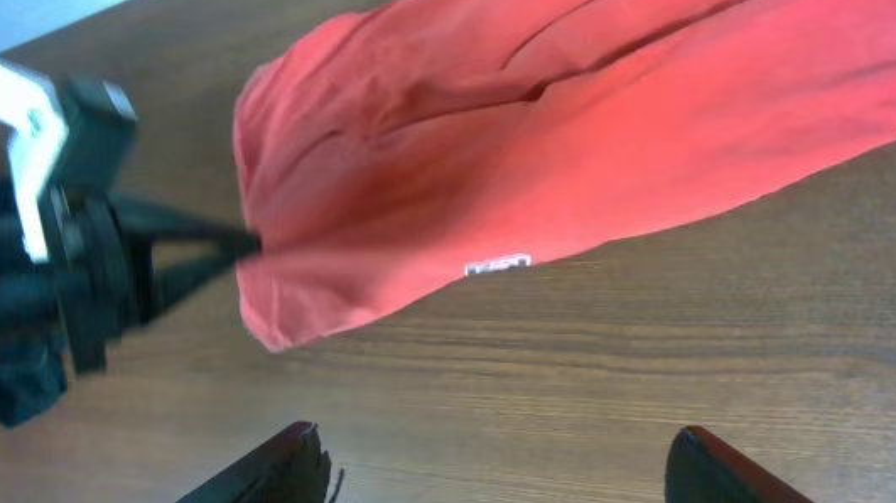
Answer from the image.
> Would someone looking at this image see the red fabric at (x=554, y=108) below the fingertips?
No
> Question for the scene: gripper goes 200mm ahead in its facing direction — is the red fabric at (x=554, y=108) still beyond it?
Yes
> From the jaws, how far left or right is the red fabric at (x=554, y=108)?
Right 38mm
